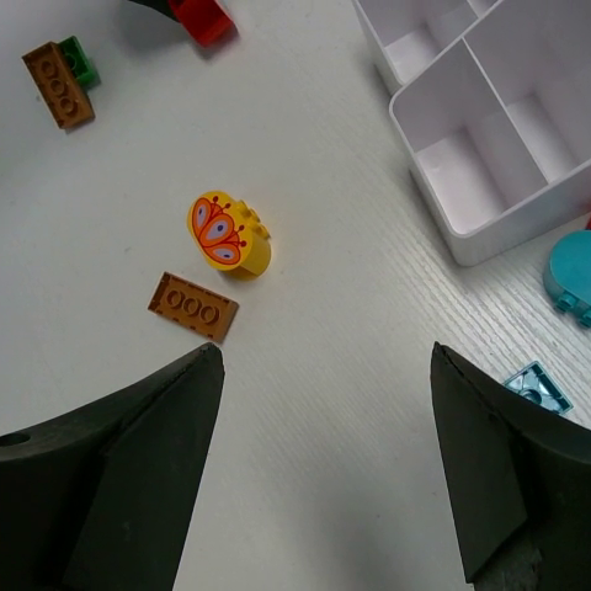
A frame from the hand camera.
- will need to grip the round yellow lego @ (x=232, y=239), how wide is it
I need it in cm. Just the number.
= 4.6
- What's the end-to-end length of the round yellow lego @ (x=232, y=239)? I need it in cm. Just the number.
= 6.8
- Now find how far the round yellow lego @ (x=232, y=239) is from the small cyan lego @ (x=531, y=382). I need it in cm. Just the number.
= 21.1
